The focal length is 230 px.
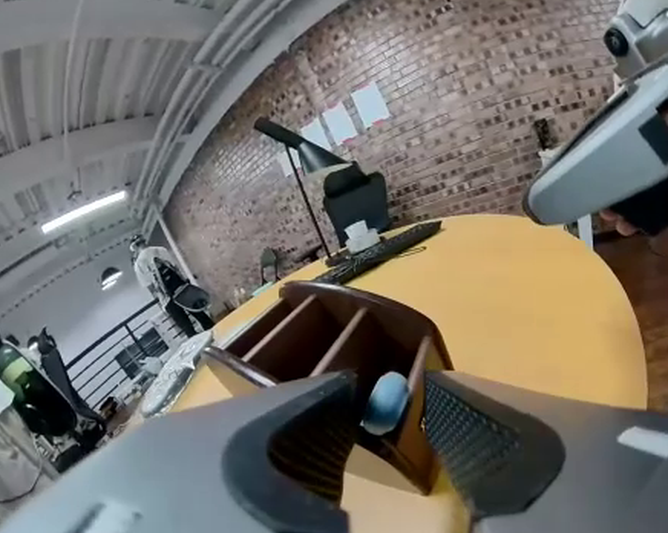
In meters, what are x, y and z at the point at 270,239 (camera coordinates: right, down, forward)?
(-0.762, -0.315, 2.797)

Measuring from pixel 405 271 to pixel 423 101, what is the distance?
1498 mm

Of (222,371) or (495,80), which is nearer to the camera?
(222,371)

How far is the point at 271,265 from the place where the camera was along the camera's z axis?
2760 mm

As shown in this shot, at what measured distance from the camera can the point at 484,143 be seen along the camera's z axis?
1.204 meters

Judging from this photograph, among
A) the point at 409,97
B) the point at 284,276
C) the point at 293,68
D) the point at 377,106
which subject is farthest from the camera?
the point at 284,276

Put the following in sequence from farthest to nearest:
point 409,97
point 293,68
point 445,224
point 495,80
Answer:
point 293,68 > point 409,97 > point 495,80 > point 445,224

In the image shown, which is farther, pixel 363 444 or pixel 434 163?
pixel 434 163

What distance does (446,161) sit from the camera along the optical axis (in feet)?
4.596

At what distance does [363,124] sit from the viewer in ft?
5.266

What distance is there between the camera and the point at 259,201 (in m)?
2.608

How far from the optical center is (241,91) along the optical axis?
6.797 feet

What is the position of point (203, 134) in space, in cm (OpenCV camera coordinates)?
(-173.9, -164.5, 265.3)

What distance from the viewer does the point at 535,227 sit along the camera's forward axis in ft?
1.043

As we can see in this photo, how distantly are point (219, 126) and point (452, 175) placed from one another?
8.625 feet

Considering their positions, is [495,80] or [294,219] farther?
[294,219]

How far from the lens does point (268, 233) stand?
9.076 ft

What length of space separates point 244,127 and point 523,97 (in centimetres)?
253.9

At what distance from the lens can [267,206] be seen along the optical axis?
2.575 m

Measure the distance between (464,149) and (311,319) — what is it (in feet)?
5.387

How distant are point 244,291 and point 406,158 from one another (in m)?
3.138

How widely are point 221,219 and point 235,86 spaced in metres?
1.708

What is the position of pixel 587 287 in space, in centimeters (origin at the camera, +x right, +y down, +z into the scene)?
(26.2, 2.4, 15.2)
